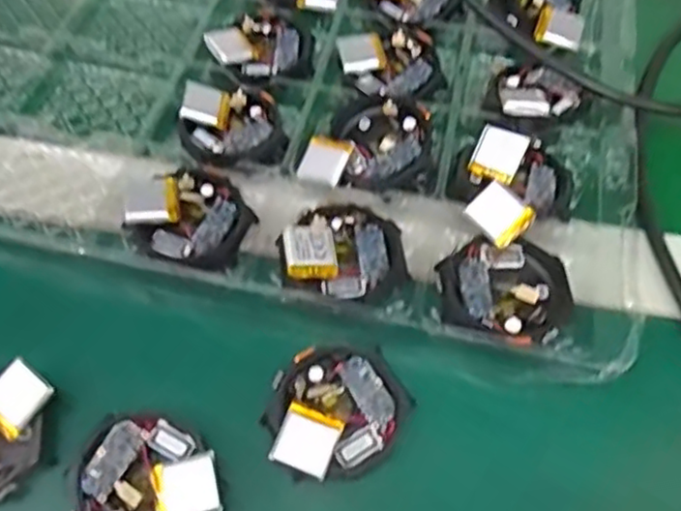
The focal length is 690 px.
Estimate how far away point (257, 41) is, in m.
0.359
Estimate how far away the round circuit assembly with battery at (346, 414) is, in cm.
26.5
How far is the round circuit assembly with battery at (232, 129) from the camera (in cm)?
33.1
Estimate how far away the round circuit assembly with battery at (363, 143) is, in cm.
32.4
